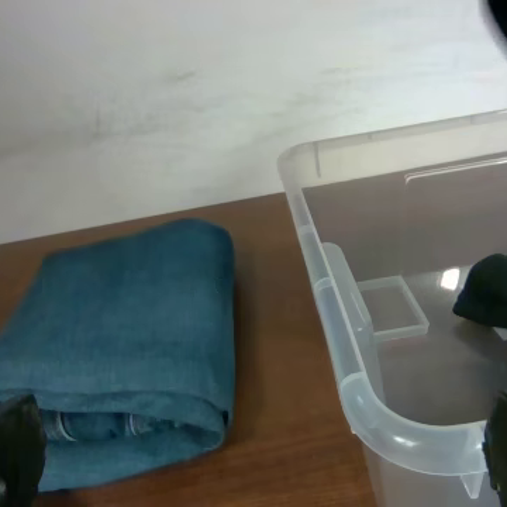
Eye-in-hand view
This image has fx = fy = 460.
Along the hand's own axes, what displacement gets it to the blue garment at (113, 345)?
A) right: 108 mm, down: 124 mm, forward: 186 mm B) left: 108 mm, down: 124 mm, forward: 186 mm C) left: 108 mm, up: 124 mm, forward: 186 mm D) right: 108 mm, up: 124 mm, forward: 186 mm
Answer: B) left: 108 mm, down: 124 mm, forward: 186 mm
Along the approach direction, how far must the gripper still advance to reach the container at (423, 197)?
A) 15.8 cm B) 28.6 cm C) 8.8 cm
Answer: B) 28.6 cm
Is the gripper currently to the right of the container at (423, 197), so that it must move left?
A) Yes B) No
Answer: B) No
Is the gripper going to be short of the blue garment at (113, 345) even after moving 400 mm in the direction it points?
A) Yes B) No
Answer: B) No
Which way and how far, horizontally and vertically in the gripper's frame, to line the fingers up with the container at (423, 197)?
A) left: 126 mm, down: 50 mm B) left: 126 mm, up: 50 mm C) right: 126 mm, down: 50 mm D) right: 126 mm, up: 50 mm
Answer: C) right: 126 mm, down: 50 mm
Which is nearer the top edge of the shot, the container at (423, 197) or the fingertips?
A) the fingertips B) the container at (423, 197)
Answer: B) the container at (423, 197)
